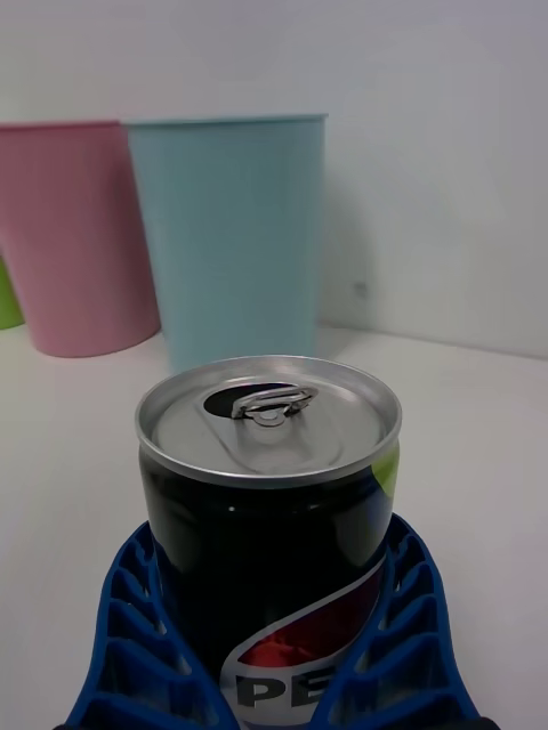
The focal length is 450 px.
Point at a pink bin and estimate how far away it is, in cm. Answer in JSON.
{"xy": [74, 228], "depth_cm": 41.5}
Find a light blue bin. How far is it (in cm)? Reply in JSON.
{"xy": [228, 240], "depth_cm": 33.2}
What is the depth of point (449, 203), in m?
0.42
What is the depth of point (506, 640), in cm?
21.1
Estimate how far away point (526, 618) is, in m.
0.22
